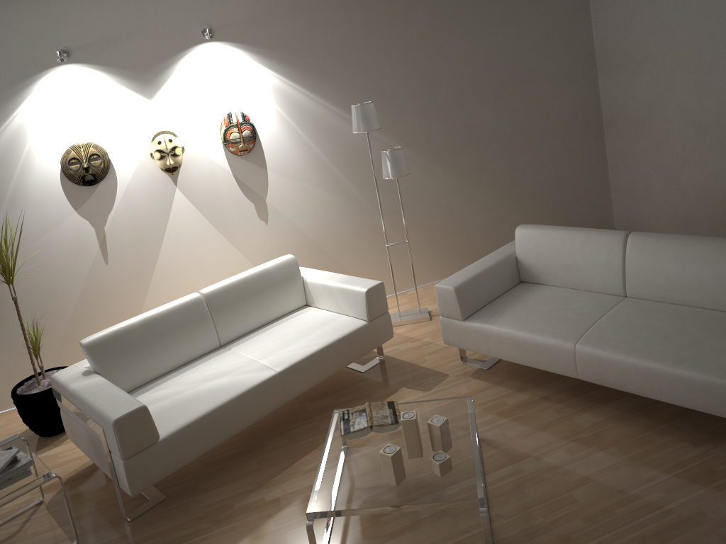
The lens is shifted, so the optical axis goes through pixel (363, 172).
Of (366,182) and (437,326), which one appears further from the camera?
(366,182)

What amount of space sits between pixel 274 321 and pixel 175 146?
4.73 ft

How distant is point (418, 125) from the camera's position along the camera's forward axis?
5149mm

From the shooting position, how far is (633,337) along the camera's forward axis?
9.96 ft

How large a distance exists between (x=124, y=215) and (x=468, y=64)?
298 centimetres

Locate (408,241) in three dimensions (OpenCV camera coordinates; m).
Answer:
(0.33, 0.51, 4.59)

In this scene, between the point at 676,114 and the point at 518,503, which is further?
the point at 676,114

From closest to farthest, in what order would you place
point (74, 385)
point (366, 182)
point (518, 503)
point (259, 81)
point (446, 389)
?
point (518, 503) → point (74, 385) → point (446, 389) → point (259, 81) → point (366, 182)

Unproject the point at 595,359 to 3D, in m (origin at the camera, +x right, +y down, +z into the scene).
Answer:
(1.14, 0.91, 3.03)

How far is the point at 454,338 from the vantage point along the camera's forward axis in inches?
145

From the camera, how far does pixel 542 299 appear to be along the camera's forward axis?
3.66 m

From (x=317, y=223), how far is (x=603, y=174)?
9.09 ft

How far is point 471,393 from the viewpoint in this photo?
3537 mm

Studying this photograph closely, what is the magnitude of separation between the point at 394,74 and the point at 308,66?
0.72 metres

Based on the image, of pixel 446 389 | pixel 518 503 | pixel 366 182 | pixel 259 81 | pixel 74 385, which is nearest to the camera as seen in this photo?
pixel 518 503

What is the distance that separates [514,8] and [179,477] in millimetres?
4293

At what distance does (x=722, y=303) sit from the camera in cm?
313

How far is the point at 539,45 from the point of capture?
5.44m

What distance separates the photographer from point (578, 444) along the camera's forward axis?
2939mm

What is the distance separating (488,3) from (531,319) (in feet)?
9.45

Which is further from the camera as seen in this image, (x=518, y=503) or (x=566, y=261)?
(x=566, y=261)

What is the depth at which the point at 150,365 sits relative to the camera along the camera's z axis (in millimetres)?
3513

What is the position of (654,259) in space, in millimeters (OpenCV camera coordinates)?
(1581, 471, 3363)
